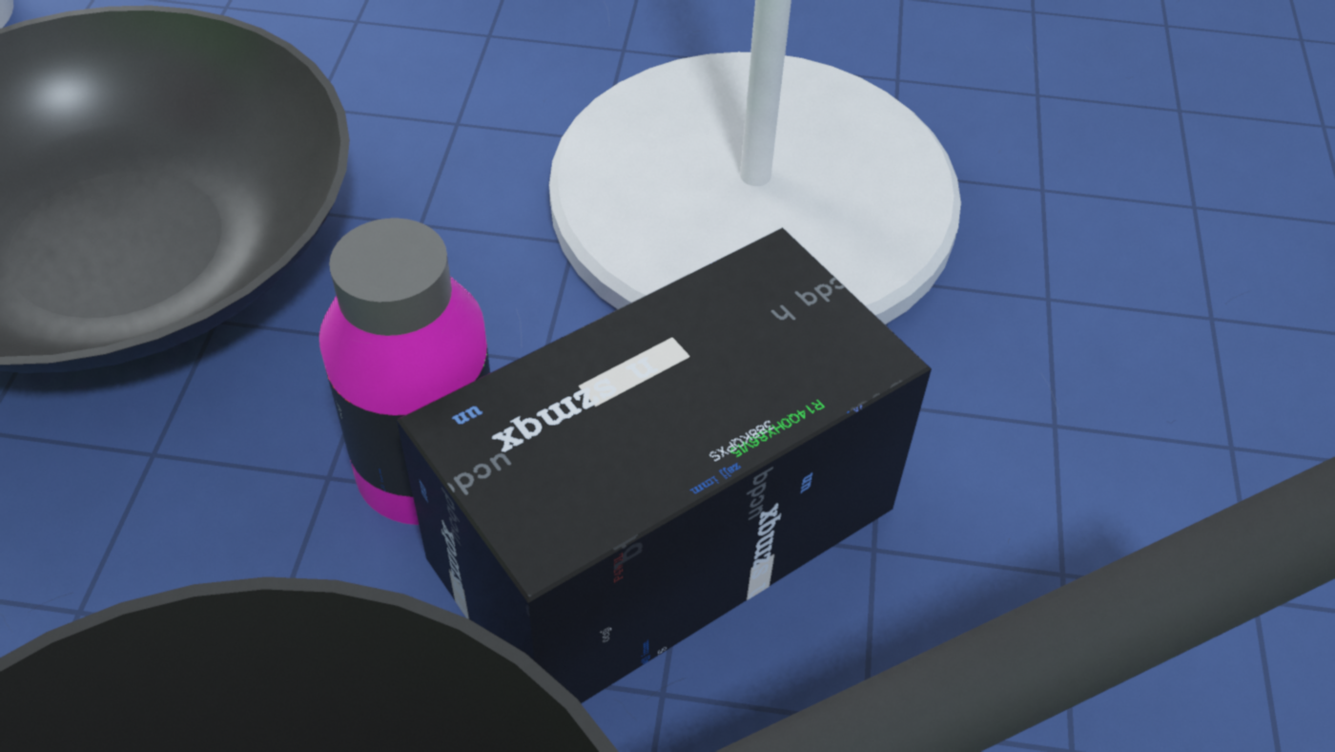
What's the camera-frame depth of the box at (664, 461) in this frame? about 339 mm
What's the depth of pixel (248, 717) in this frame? about 323 mm
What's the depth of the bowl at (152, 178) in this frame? about 492 mm
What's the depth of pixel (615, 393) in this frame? about 352 mm
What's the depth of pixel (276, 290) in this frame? about 465 mm
